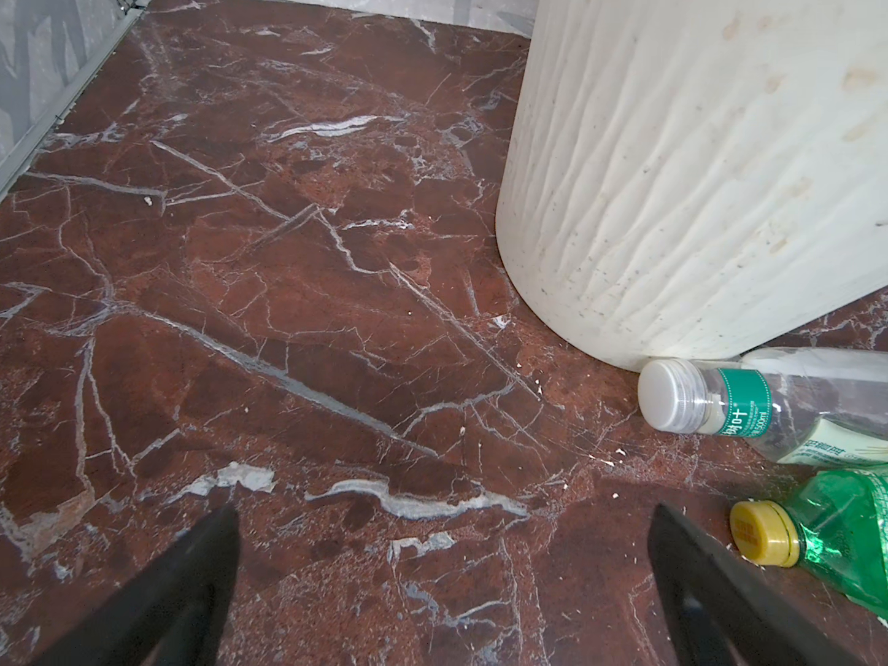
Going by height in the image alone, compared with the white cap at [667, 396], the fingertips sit lower.
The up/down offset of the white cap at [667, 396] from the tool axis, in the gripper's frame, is 67 mm down.
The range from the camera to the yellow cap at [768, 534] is 221 mm.
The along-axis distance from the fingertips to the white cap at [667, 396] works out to 125 mm.
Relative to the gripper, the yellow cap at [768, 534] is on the right.
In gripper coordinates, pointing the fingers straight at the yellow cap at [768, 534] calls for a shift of 177 mm right and 118 mm down.
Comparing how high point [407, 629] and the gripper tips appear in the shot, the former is lower.
